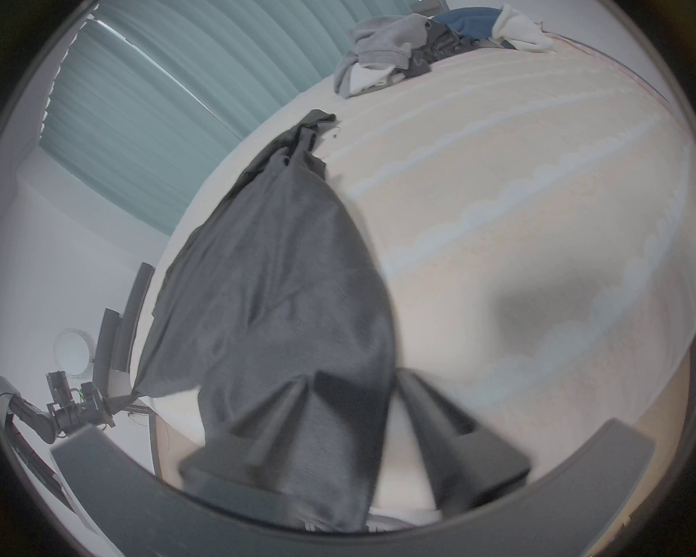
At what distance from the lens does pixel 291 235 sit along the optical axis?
12.6cm

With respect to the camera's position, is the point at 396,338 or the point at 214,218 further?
the point at 214,218

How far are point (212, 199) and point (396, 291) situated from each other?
587mm

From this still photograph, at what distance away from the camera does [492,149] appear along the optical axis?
0.299 feet

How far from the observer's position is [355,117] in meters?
0.20

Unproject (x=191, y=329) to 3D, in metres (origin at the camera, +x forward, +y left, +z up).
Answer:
(0.226, 0.233, -0.076)

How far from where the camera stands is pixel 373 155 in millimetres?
148

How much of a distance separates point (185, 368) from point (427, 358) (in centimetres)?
31.5

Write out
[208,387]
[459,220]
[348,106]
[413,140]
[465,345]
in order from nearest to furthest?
[465,345], [459,220], [413,140], [208,387], [348,106]

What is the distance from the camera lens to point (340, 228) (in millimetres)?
137

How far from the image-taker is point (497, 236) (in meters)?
0.07

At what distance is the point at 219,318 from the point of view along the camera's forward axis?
197mm

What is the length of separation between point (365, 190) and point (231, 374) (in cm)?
20.6

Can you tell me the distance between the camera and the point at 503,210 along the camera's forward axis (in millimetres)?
76

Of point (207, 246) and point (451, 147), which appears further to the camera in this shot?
point (207, 246)

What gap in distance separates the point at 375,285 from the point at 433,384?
6.7cm

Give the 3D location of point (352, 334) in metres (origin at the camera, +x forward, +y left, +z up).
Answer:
(0.115, -0.003, -0.035)

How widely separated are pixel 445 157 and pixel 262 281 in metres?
0.19

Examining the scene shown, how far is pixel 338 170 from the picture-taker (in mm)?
163

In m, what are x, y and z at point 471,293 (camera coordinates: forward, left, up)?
(0.073, -0.054, -0.006)

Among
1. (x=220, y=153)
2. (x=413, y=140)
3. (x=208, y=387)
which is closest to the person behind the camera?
(x=413, y=140)

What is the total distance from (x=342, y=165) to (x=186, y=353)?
32.4 cm

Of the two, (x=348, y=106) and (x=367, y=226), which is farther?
(x=348, y=106)
